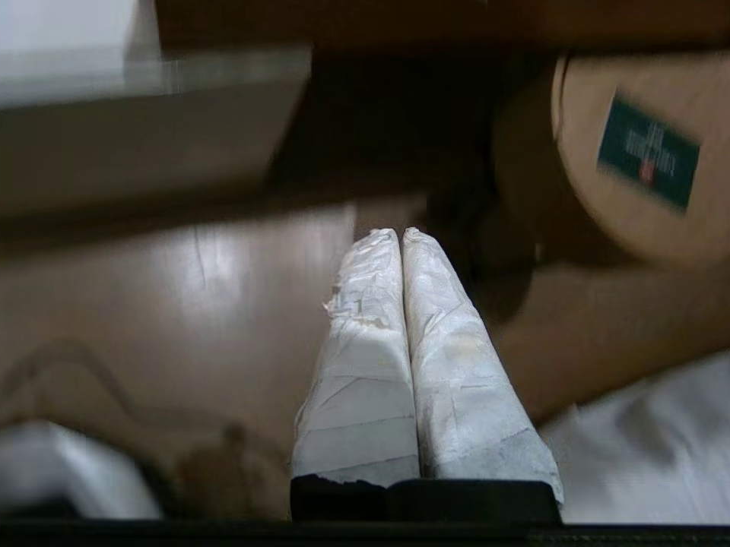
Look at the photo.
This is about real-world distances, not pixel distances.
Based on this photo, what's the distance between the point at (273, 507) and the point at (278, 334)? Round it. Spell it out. Fourteen inches
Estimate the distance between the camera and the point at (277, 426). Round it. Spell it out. Forty-two inches
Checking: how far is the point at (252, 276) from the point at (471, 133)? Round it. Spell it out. Twenty-seven inches
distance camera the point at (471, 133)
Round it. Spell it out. Fifty-one inches
